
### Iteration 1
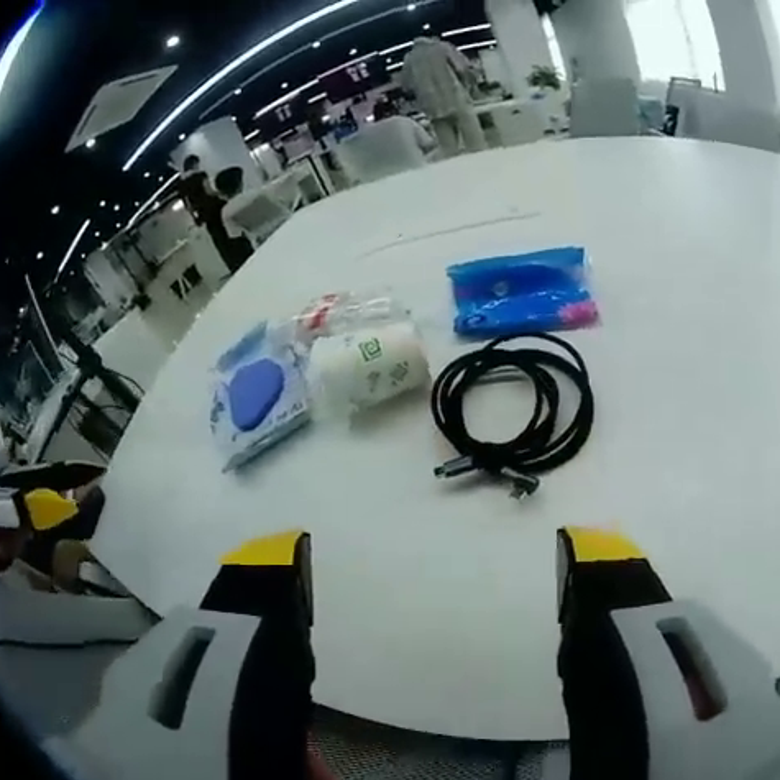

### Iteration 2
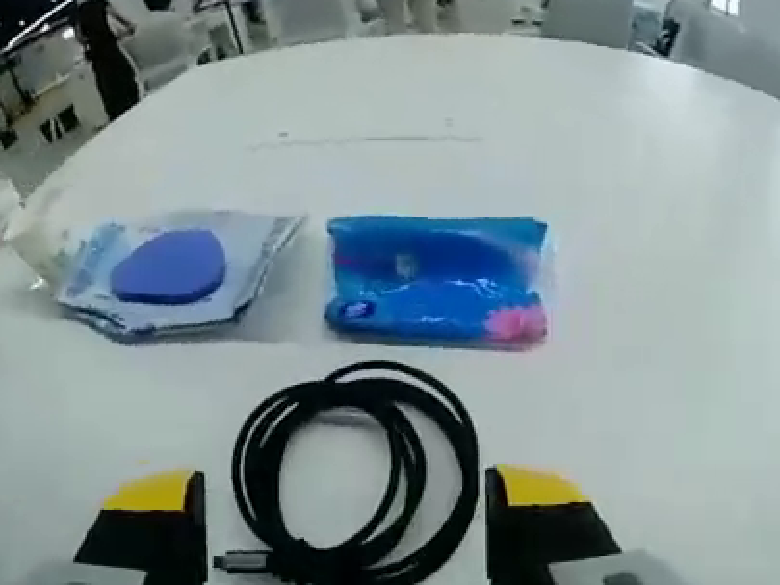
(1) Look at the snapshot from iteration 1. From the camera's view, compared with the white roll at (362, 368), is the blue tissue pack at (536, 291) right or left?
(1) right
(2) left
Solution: (1) right
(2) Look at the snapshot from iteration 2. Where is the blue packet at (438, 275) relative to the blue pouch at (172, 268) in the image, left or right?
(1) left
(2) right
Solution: (2) right
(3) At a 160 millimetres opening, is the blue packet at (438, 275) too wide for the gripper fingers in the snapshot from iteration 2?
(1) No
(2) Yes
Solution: (1) No
